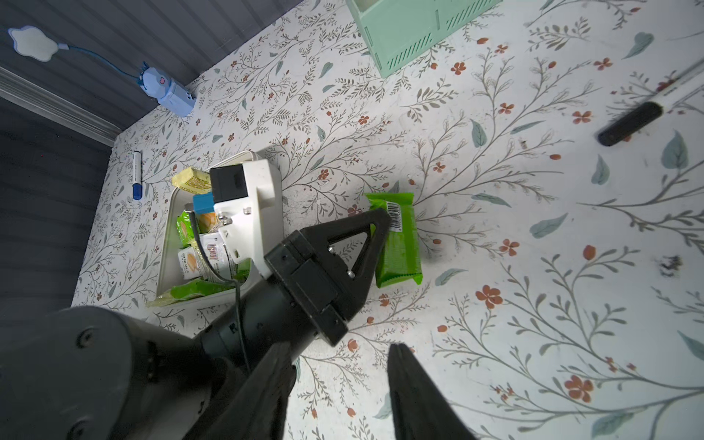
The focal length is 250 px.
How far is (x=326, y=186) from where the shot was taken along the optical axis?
13.71 inches

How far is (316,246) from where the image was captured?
0.576 feet

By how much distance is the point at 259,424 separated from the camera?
0.064 m

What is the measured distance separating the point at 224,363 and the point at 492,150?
0.300m

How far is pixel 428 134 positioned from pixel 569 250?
175 mm

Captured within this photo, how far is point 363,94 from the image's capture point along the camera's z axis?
0.366 m

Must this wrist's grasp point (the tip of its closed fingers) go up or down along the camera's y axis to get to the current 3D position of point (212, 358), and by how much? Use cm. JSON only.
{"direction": "down", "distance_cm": 3.4}

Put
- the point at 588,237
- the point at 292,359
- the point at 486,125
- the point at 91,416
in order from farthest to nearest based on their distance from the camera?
the point at 486,125 > the point at 588,237 > the point at 292,359 > the point at 91,416

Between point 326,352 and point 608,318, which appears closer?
point 608,318

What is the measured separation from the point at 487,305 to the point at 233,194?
242mm

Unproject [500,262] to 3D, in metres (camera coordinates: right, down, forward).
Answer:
(0.150, 0.041, 0.231)

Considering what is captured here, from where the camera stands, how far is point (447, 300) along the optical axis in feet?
0.792

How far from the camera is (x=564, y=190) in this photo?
22.4cm

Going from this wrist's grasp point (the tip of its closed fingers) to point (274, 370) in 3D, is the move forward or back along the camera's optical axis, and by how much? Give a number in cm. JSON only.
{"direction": "back", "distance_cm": 1.7}

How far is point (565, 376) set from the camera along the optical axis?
19.1cm

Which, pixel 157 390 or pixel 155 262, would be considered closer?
pixel 157 390

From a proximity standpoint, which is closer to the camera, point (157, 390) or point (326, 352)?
point (157, 390)

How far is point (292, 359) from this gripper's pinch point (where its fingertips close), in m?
0.102

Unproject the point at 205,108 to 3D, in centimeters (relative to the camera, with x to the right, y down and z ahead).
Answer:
(-31.4, -23.2, 57.2)

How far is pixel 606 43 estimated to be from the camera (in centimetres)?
24.2

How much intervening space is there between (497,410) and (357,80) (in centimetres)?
40.0

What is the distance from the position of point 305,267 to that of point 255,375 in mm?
90

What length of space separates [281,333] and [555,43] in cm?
37.9

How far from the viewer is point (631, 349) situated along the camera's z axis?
0.180 m

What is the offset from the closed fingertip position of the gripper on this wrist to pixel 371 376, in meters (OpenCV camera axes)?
(0.031, 0.103, 0.157)

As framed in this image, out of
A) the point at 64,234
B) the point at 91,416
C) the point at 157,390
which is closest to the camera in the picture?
the point at 91,416

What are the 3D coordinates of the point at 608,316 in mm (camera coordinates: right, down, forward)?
(206, 72, 189)
